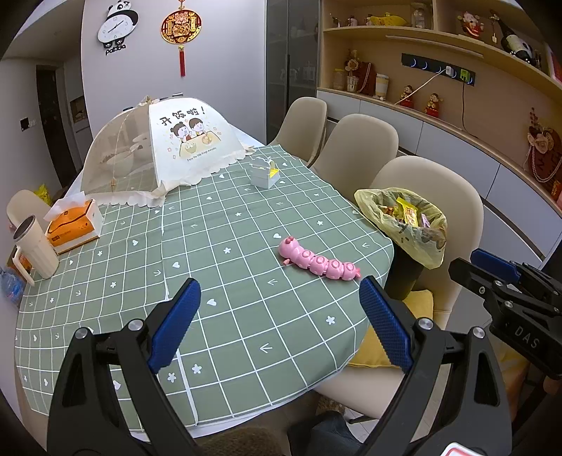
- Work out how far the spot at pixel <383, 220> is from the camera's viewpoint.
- I'd say 0.418 m.
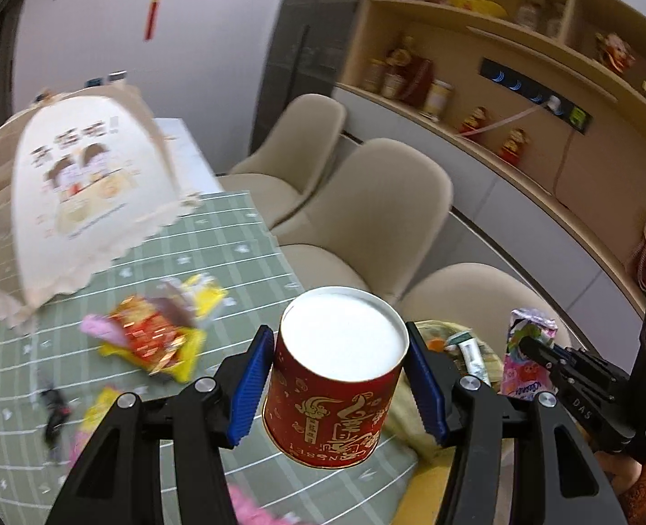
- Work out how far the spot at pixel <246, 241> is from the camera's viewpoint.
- I'd say 0.463 m.
